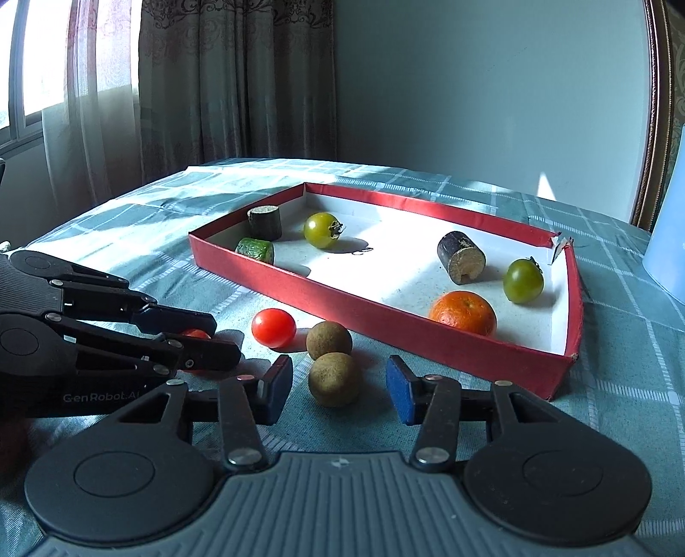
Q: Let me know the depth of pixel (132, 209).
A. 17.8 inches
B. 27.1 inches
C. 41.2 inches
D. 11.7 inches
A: A
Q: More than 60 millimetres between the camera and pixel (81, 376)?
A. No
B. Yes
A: B
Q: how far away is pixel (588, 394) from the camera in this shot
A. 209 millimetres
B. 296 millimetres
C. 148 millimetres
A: C
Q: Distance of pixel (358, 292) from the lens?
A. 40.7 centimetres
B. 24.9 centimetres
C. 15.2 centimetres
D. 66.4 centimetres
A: B
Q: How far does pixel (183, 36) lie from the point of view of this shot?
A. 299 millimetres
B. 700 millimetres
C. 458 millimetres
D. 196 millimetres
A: B
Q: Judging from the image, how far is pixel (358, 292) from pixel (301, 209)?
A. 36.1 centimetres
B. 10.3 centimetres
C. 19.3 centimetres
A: C
